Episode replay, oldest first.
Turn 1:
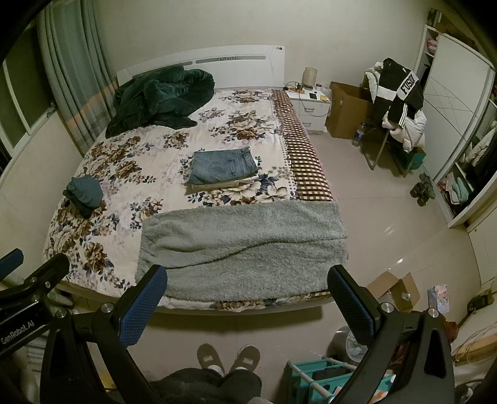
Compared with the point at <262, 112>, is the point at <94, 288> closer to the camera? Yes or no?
yes
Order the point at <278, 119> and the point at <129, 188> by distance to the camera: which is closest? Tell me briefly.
That would be the point at <129, 188>.
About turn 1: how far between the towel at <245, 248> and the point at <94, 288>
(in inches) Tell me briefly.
The distance is about 30.0 inches.
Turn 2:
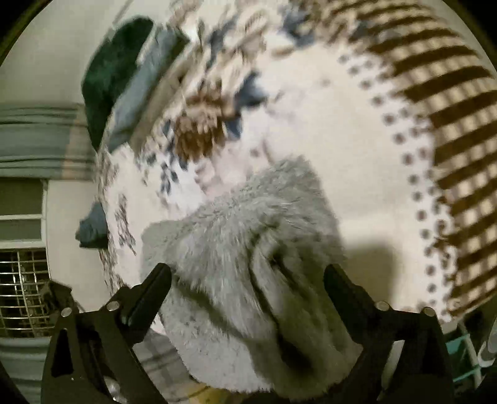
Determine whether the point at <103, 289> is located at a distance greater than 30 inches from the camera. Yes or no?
yes
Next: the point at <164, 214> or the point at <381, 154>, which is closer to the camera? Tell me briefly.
It's the point at <381, 154>.
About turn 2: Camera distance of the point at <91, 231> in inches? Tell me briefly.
The camera is 30.2 inches from the point at <91, 231>.
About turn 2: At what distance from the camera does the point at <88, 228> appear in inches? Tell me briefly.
Its depth is about 29.9 inches.
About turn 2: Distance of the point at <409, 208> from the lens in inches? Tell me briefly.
It's about 5.1 inches away.
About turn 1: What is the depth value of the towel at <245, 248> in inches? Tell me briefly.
30.4 inches from the camera.
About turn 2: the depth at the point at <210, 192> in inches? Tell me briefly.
Looks like 10.3 inches.
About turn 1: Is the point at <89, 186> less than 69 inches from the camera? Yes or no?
yes
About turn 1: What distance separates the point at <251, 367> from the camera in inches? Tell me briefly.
34.5 inches or so.
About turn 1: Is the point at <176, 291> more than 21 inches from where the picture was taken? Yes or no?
yes
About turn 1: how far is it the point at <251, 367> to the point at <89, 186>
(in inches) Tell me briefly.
About 57.2 inches, straight-line.
